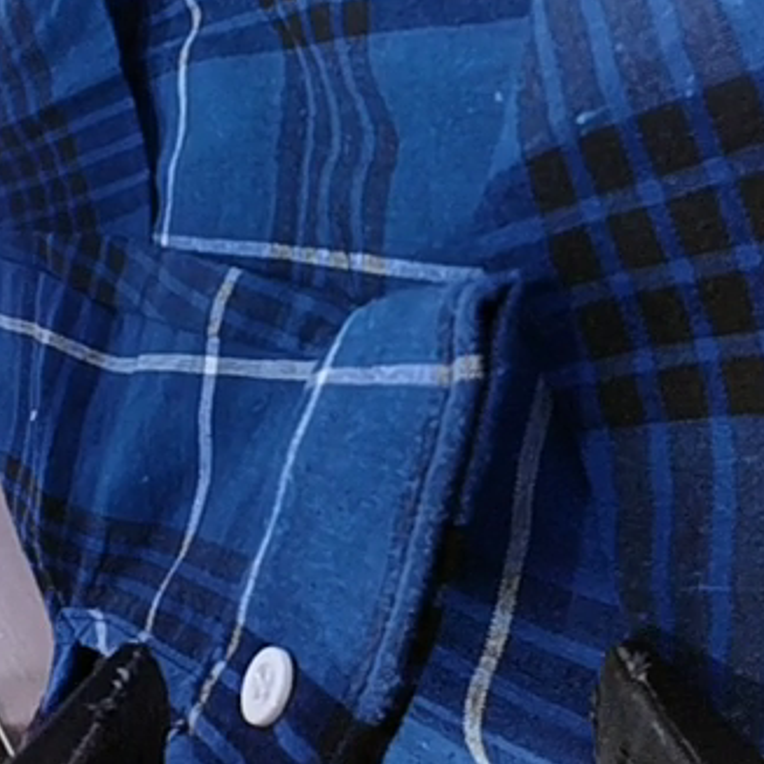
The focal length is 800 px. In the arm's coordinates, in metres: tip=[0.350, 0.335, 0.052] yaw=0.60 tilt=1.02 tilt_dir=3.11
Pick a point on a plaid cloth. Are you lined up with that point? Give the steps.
Plaid cloth: pixel (510, 225)
Spot straight below the gripper: (386, 692)
Error right in the image ≈ 0.007 m
Error up in the image ≈ 0.061 m
Image right, in the arm's axes = (cos(yaw), sin(yaw)) = (cos(0.60), sin(0.60)) = (0.825, 0.565)
Image up, in the arm's axes = (-sin(yaw), cos(yaw)) = (-0.565, 0.825)
Move = error right × image right + error up × image up = 0.007 × (0.825, 0.565) + 0.061 × (-0.565, 0.825) = (-0.029, 0.054) m
New position = tip + move = (0.350, 0.335) + (-0.029, 0.054) = (0.321, 0.389) m
Distance to move = √((-0.029)² + 0.054²) = 0.061 m
Lined up (within 0.02 m)? 0.061 ≥ 0.02, so no
